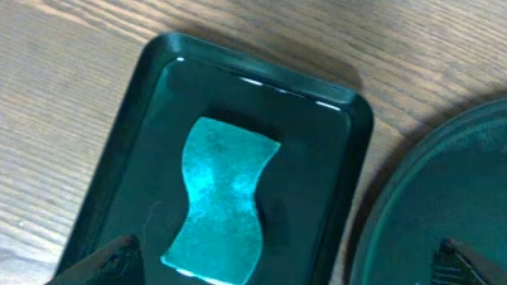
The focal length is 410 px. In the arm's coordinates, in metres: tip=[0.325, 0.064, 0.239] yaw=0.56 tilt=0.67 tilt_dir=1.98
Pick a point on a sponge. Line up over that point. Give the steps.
Sponge: at (217, 201)
Going straight down, the gripper lands at: (252, 215)
Offset right in the image: about -0.026 m
Offset up in the image: about 0.011 m
Image right, in the arm's axes = (cos(yaw), sin(yaw)) = (cos(0.56), sin(0.56)) = (0.847, 0.531)
Image up, in the arm's axes = (-sin(yaw), cos(yaw)) = (-0.531, 0.847)
Move = offset right * image right + offset up * image up = -0.026 * (0.847, 0.531) + 0.011 * (-0.531, 0.847) = (-0.028, -0.004) m
Target = tip + move = (0.325, 0.064) + (-0.028, -0.004) = (0.297, 0.060) m
Length of the move = sqrt((-0.028)^2 + (-0.004)^2) = 0.028 m
Lined up already (within 0.02 m)? 0.028 >= 0.02, so no
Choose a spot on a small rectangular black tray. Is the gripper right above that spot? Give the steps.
Small rectangular black tray: at (324, 133)
Going straight down, the gripper lands at: (252, 215)
Offset right in the image: about 0.061 m
Offset up in the image: about 0.068 m
Image right, in the arm's axes = (cos(yaw), sin(yaw)) = (cos(0.56), sin(0.56)) = (0.847, 0.531)
Image up, in the arm's axes = (-sin(yaw), cos(yaw)) = (-0.531, 0.847)
Move = offset right * image right + offset up * image up = 0.061 * (0.847, 0.531) + 0.068 * (-0.531, 0.847) = (0.016, 0.090) m
Target = tip + move = (0.325, 0.064) + (0.016, 0.090) = (0.341, 0.154) m
Length of the move = sqrt(0.016^2 + 0.090^2) = 0.091 m
Lined up (within 0.02 m)? 0.091 >= 0.02, so no
